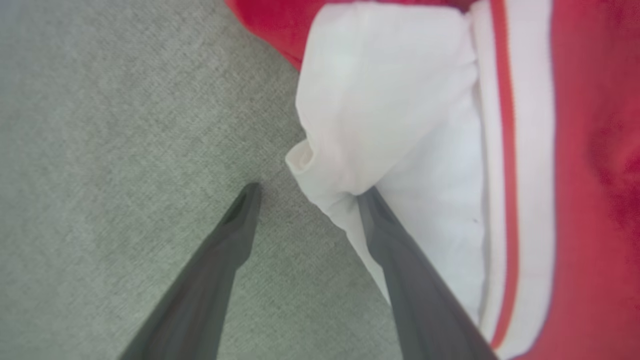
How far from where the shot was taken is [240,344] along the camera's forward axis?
4.14 inches

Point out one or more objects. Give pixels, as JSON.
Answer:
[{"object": "white sleeve", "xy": [390, 100]}]

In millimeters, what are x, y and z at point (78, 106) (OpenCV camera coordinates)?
(-89, -24, 87)

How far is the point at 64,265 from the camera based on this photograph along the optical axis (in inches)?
3.83

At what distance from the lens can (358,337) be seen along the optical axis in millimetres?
104

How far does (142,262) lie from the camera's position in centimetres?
9.9

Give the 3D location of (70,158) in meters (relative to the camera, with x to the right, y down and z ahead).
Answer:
(-0.095, -0.005, 0.090)

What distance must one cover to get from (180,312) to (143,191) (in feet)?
0.189

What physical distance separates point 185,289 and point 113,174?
0.205 feet

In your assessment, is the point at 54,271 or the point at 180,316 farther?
the point at 54,271

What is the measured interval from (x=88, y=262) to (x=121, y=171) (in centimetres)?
4.4

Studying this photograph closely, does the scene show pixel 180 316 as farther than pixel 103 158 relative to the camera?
No

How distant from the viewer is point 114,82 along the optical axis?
87mm

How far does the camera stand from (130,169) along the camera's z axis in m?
0.092

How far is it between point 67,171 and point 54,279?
5.0 centimetres

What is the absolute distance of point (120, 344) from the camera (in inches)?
4.11

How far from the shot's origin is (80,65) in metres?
0.084

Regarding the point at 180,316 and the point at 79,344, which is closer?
the point at 180,316
